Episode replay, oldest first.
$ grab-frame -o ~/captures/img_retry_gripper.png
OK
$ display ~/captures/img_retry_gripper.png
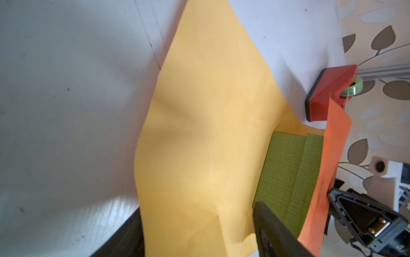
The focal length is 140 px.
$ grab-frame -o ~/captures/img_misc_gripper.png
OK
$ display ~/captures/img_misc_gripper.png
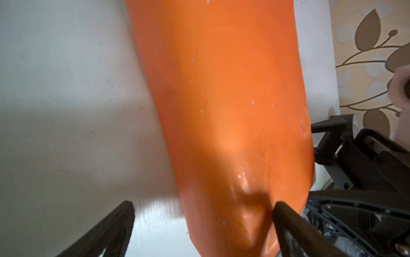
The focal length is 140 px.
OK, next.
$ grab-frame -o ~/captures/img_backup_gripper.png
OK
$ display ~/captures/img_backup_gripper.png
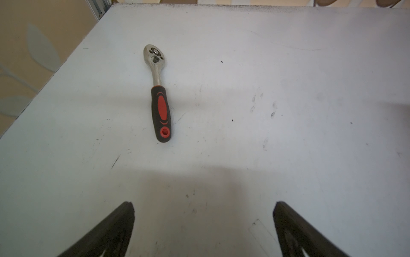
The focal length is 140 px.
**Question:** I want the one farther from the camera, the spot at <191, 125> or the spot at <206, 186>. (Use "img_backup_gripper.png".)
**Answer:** spot at <191, 125>

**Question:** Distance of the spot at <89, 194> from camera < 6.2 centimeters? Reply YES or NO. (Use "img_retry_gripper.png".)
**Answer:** NO

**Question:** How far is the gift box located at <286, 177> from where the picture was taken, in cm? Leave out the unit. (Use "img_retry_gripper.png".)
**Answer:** 21.1

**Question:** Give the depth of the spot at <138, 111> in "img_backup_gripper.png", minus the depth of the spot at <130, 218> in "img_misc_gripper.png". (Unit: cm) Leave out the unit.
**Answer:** 8.7

